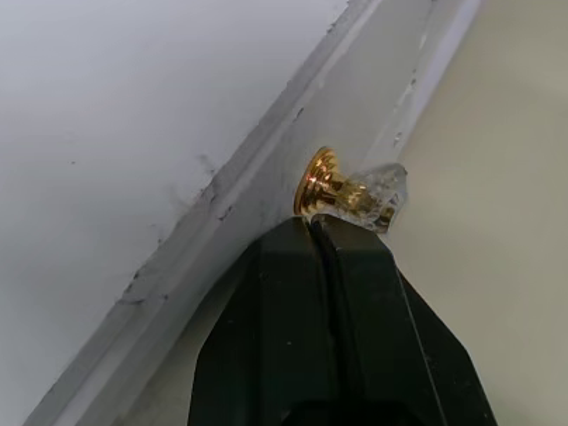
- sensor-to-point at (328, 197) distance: 0.098 metres
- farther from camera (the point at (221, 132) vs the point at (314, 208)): the point at (314, 208)
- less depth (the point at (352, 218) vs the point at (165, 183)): the point at (165, 183)
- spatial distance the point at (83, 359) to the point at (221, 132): 0.034 metres
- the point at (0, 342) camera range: 0.063 metres
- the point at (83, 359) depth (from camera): 0.061 metres
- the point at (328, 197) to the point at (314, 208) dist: 0.003 metres
